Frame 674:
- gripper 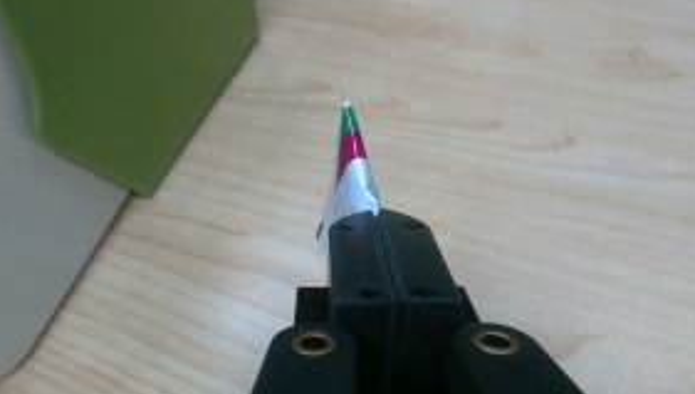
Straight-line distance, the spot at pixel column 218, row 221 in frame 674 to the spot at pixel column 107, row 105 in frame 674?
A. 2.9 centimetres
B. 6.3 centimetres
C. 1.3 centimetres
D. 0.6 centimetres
B.

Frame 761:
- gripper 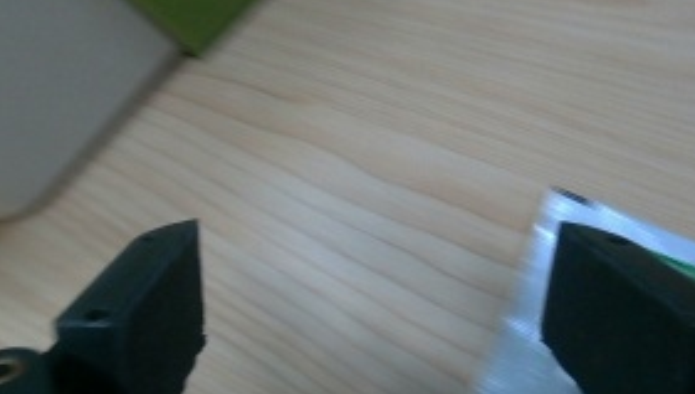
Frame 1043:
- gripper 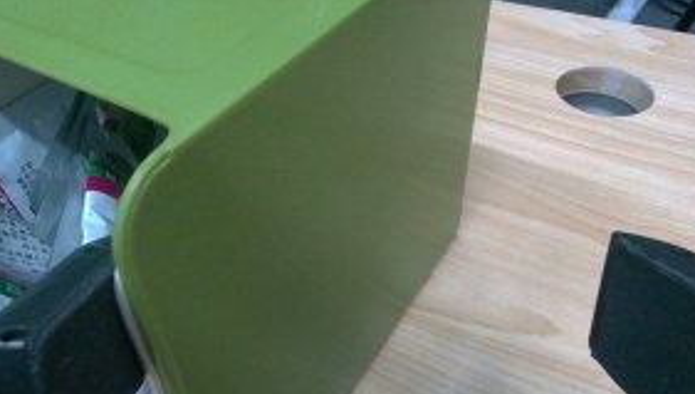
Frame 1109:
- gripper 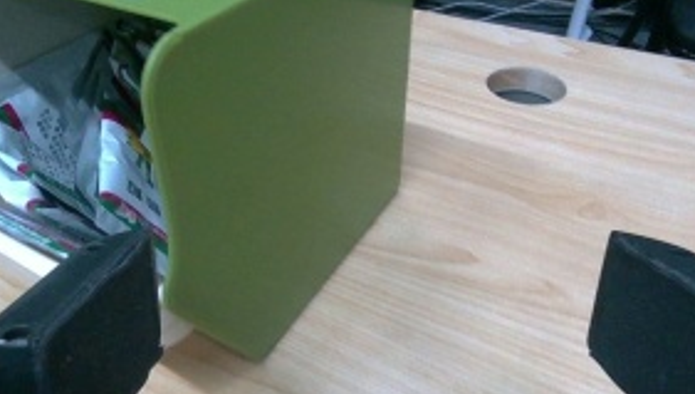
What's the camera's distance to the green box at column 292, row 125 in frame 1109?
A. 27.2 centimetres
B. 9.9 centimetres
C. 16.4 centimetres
C.

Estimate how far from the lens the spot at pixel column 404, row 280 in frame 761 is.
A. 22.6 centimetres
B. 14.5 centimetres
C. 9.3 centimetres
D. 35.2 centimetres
B.

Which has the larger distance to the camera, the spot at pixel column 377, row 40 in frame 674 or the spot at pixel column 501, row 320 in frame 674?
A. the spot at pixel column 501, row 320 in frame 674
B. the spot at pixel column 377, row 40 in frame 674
B.

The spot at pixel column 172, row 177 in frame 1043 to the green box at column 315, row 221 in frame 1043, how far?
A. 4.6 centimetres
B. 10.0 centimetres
A.

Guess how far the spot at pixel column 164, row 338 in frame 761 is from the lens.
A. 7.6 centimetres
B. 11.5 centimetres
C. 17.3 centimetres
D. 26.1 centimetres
A.

